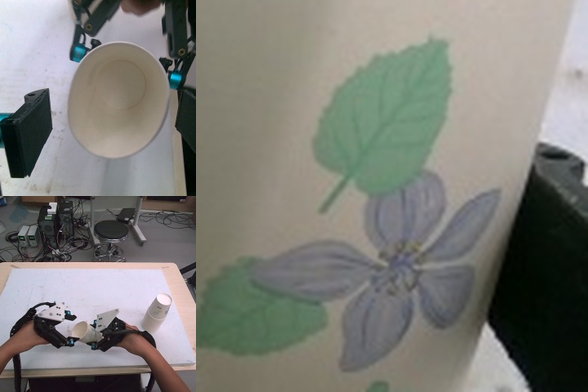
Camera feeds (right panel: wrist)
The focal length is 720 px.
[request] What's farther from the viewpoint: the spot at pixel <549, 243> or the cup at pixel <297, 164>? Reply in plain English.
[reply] Of the spot at pixel <549, 243> and the cup at pixel <297, 164>, the one with the larger depth is the spot at pixel <549, 243>.
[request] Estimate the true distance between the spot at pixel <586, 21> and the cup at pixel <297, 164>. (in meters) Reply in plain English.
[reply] Straight-line distance, the spot at pixel <586, 21> to the cup at pixel <297, 164>: 0.226 m.
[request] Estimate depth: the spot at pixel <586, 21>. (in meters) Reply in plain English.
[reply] Seen from the camera, the spot at pixel <586, 21> lies at a depth of 0.277 m.
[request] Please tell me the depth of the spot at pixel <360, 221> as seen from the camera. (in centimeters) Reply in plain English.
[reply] The distance from the camera to the spot at pixel <360, 221> is 7.6 cm.
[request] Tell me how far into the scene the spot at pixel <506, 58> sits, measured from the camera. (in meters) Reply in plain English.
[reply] The spot at pixel <506, 58> lies at roughly 0.079 m from the camera.
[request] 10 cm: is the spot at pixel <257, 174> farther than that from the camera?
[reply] no
